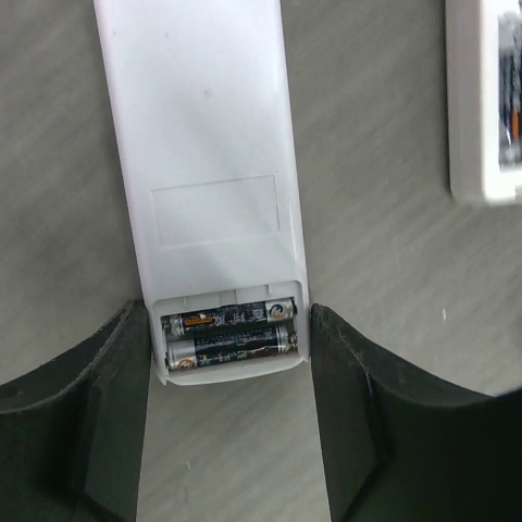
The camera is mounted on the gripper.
- Does pushing the gripper 4 cm ahead make its fingertips overshoot the white remote at column 209, row 141?
- yes
- Toward the white remote at column 209, row 141 in the image: is the batteries at column 225, row 348 moved up or down?
- up
